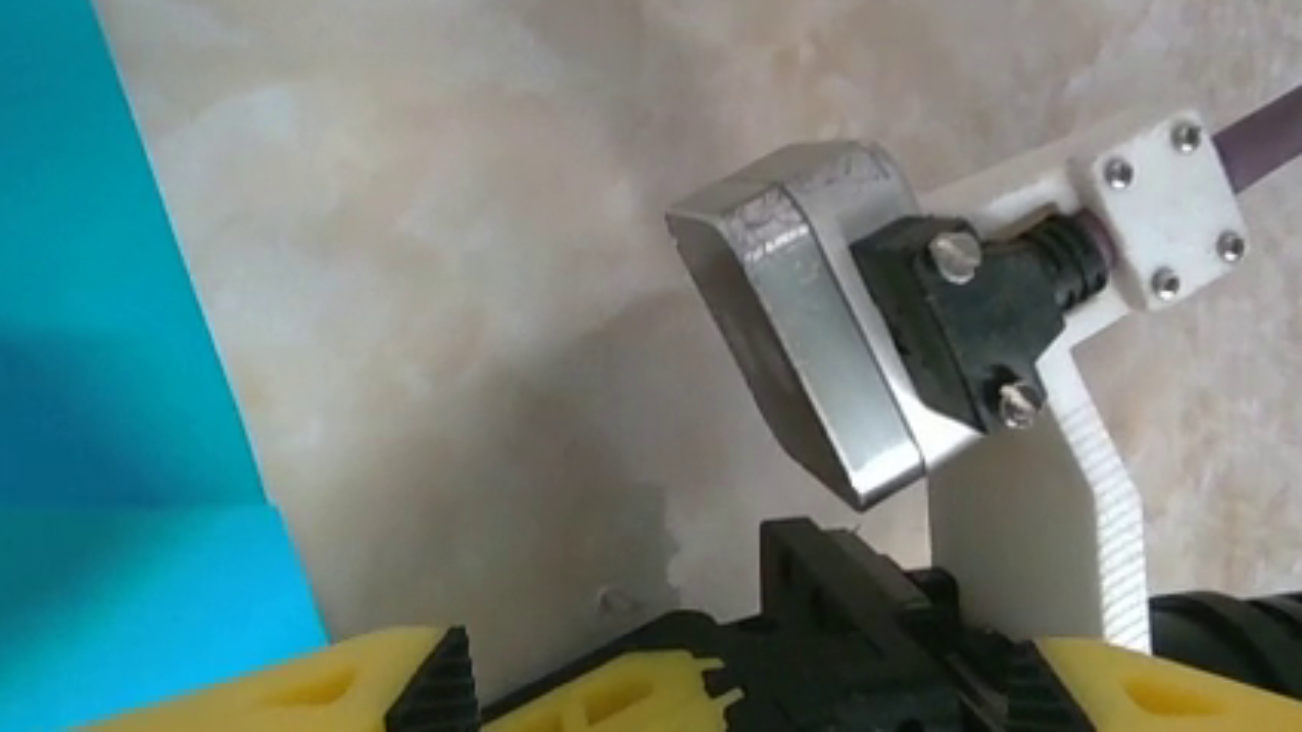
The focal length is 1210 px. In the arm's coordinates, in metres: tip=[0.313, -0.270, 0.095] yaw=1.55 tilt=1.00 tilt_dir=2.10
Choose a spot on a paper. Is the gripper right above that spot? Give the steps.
Paper: pixel (29, 534)
Where the gripper would land: (208, 539)
Offset right in the picture ≈ -0.019 m
Offset up in the picture ≈ 0.004 m
Picture right, in the arm's axes = (cos(yaw), sin(yaw)) = (cos(1.55), sin(1.55)) = (0.021, 1.000)
Picture up, in the arm's axes = (-sin(yaw), cos(yaw)) = (-1.000, 0.021)
Move = offset right · picture right + offset up · picture up = -0.019 · (0.021, 1.000) + 0.004 · (-1.000, 0.021) = (-0.004, -0.019) m
New position = tip + move = (0.313, -0.270) + (-0.004, -0.019) = (0.309, -0.289) m
Distance to move = √((-0.004)² + (-0.019)²) = 0.019 m
Lined up (within 0.02 m)? 0.019 < 0.02, so yes
